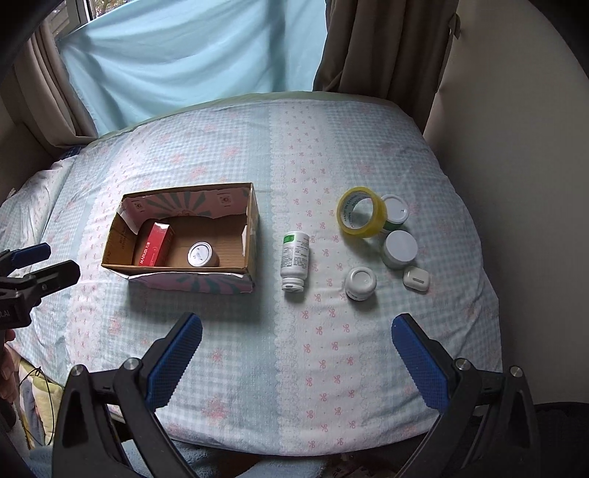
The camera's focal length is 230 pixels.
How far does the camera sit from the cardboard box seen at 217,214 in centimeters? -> It's roughly 45.9cm from the lens.
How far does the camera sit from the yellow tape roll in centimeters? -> It's roughly 45.0cm from the lens.
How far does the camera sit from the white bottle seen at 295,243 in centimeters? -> It's roughly 40.5cm from the lens.
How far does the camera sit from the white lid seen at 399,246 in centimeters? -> It's roughly 40.3cm from the lens.
